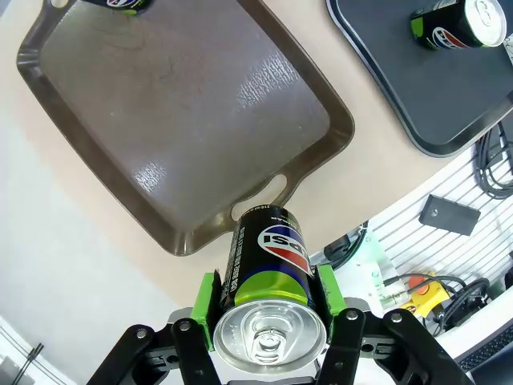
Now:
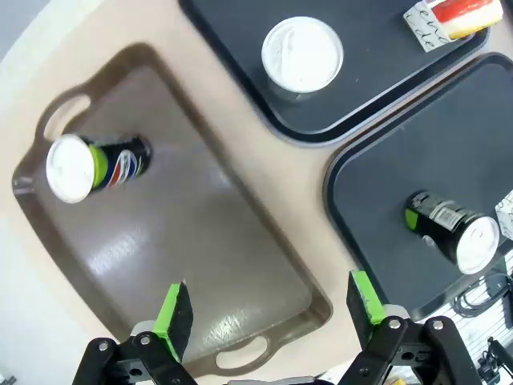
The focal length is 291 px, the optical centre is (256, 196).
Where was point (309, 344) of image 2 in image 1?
[333, 185]
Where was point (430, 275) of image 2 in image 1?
[452, 102]
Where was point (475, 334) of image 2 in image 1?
[505, 222]
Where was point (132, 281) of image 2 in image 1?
[137, 128]
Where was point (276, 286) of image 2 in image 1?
[290, 106]
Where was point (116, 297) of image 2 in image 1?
[120, 154]
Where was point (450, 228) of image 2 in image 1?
[454, 3]
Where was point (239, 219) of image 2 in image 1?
[245, 34]
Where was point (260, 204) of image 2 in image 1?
[265, 12]
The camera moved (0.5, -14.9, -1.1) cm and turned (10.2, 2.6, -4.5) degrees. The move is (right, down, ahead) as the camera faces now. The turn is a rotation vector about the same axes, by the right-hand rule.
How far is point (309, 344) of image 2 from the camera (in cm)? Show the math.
Same point in image 1: (333, 185)
Lens distortion: too large to triangulate
Depth ≈ 36.3 cm
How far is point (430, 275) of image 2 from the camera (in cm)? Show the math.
Same point in image 1: (452, 102)
Lens distortion: too large to triangulate
Depth ≈ 32.9 cm
